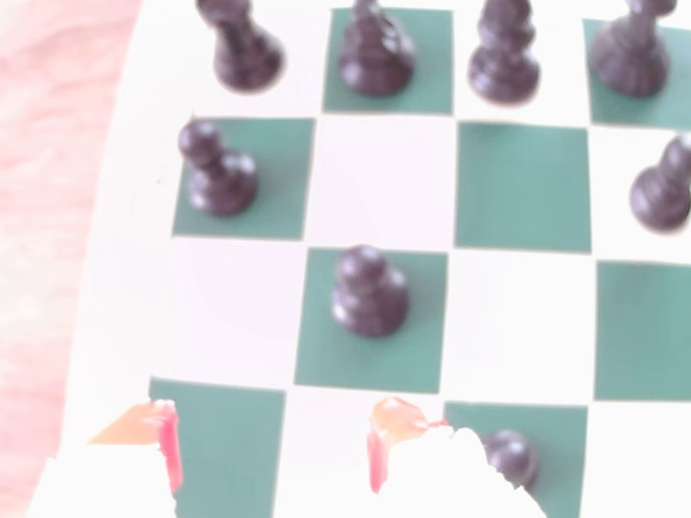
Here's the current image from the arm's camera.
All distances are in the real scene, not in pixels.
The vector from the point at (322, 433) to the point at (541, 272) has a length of 3 inches.
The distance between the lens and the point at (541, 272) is 8 inches.
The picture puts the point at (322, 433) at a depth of 8 inches.
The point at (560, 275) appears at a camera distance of 8 inches.
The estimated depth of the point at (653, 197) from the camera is 8 inches.
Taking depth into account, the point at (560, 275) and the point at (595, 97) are 2 inches apart.
